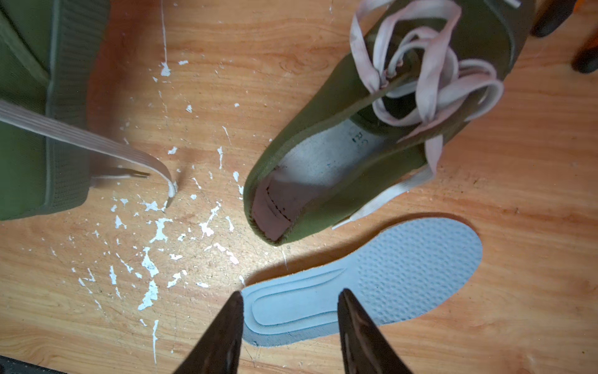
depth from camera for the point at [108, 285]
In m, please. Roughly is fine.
around 0.24 meters
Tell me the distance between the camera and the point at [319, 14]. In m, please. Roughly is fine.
around 0.20 meters
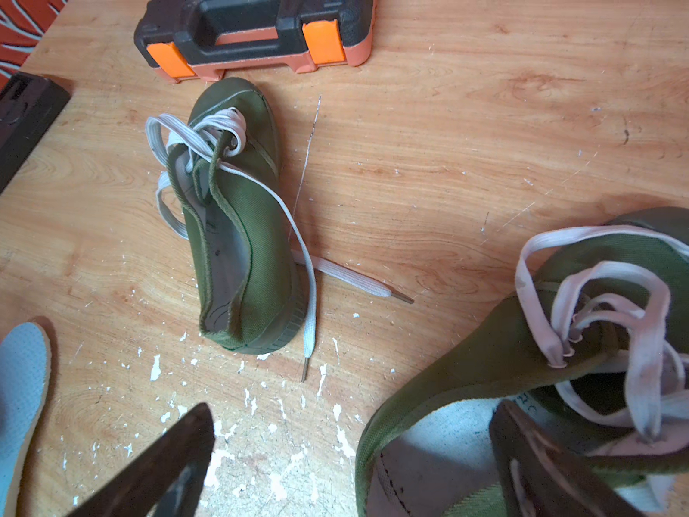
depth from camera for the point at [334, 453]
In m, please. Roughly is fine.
around 0.21 meters
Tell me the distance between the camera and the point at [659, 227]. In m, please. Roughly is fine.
around 0.16 meters
